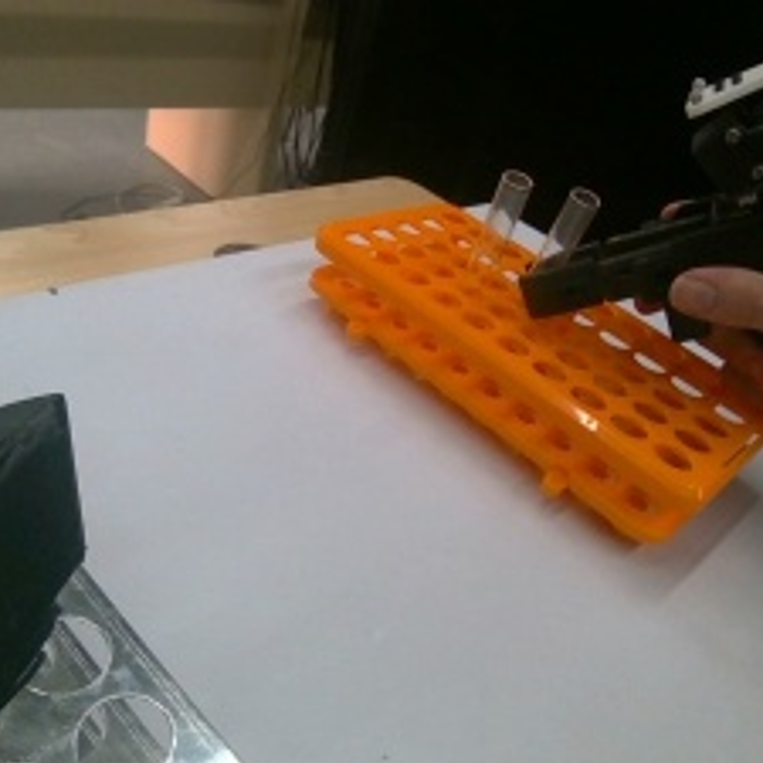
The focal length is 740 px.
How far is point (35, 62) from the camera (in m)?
1.414
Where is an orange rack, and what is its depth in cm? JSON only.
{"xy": [615, 408], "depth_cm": 33.8}
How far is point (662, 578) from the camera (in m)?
0.329
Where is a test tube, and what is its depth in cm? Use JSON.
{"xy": [513, 184], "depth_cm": 34.4}
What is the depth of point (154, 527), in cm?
28.2
